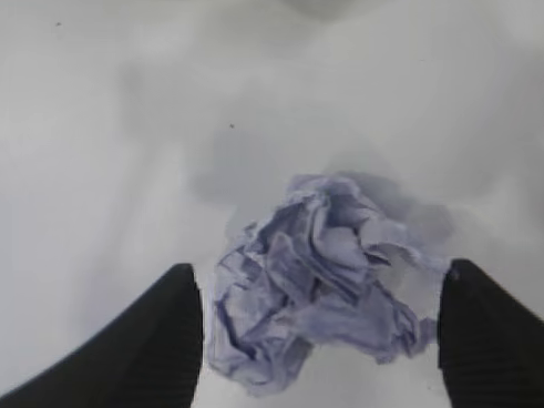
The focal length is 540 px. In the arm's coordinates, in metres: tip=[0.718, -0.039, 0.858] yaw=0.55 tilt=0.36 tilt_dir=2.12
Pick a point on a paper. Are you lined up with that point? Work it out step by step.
Paper: at (320, 296)
Where the gripper would land: (315, 252)
Offset right in the image ≈ 0.001 m
Offset up in the image ≈ -0.010 m
Image right, in the arm's axes = (cos(yaw), sin(yaw)) = (cos(0.55), sin(0.55)) = (0.853, 0.523)
Image up, in the arm's axes = (-sin(yaw), cos(yaw)) = (-0.523, 0.853)
Move = offset right × image right + offset up × image up = 0.001 × (0.853, 0.523) + (-0.010) × (-0.523, 0.853) = (0.006, -0.008) m
Target = tip + move = (0.718, -0.039) + (0.006, -0.008) = (0.724, -0.047) m
Distance to move = √(0.006² + (-0.008)²) = 0.010 m
Lined up (within 0.02 m)? 0.010 < 0.02, so yes
